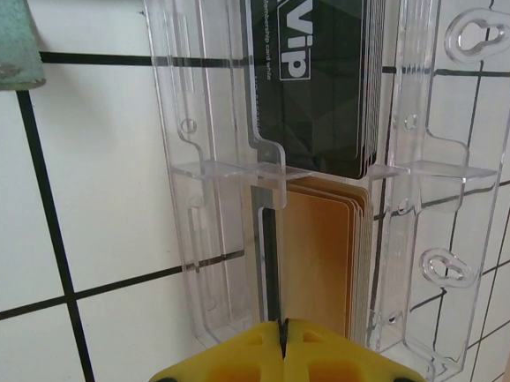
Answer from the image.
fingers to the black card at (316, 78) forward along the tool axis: 6.1 cm
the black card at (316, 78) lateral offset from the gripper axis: Right by 1.2 cm
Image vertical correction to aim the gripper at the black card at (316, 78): Up
